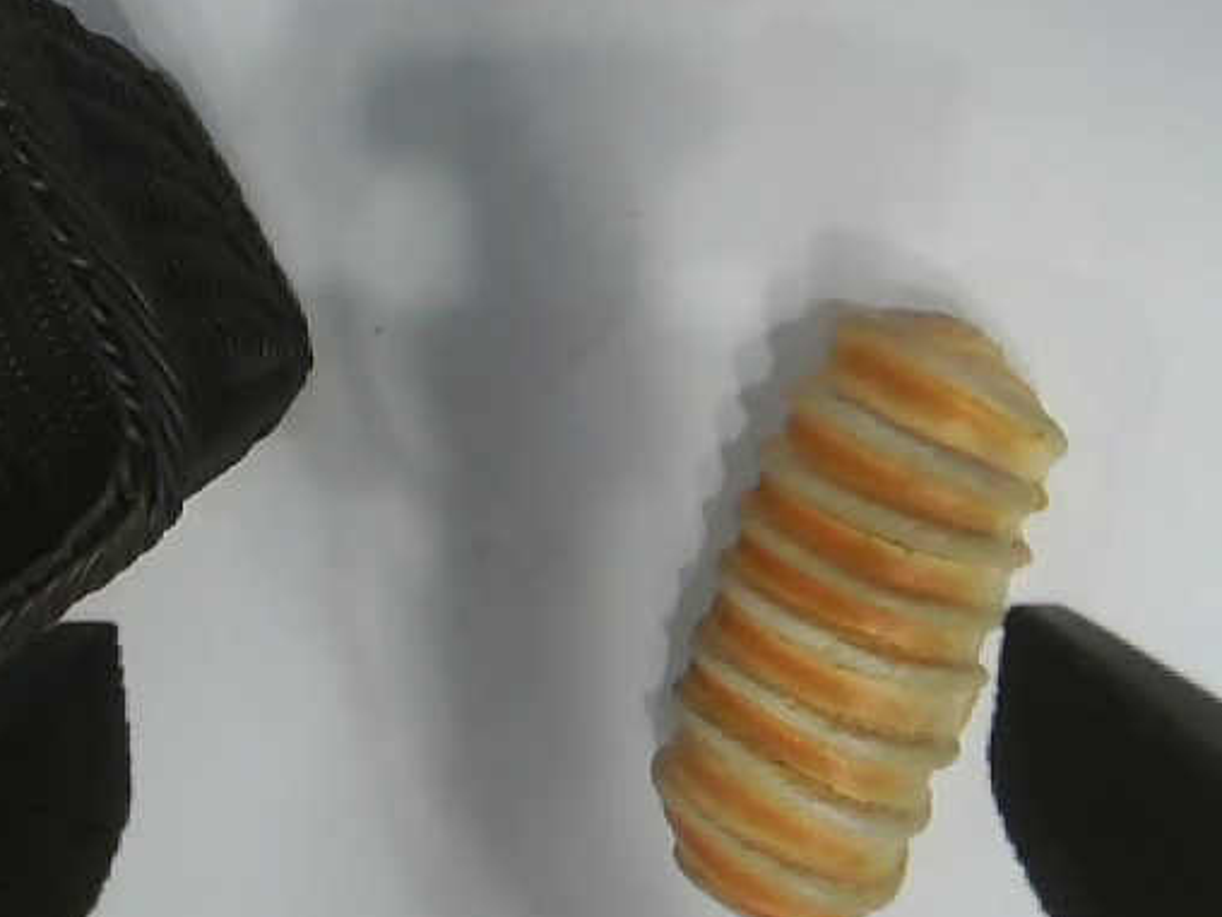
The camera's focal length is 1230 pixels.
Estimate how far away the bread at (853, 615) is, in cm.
27.0
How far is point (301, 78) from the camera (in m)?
0.365
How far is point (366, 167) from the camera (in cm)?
35.7
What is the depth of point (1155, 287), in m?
0.273
